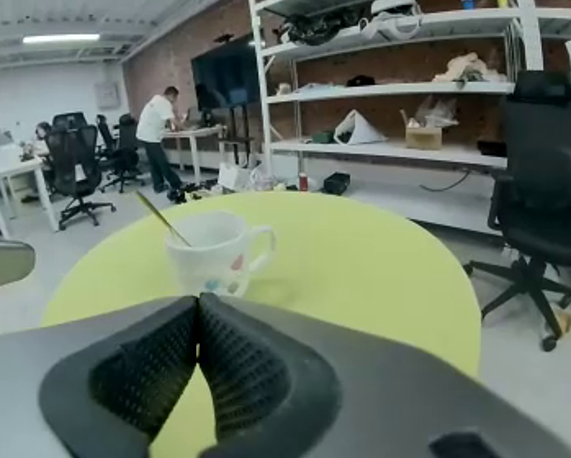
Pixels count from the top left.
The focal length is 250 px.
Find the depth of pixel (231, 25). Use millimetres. Around 2813 millimetres.
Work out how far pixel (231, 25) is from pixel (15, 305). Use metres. Around 4.190 metres.
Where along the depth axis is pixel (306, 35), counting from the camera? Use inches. Around 67.5 inches.
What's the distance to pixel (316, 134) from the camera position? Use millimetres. Around 2151 millimetres.
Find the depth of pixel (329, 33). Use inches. Around 62.8 inches.
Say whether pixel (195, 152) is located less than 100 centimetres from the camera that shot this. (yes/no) No.
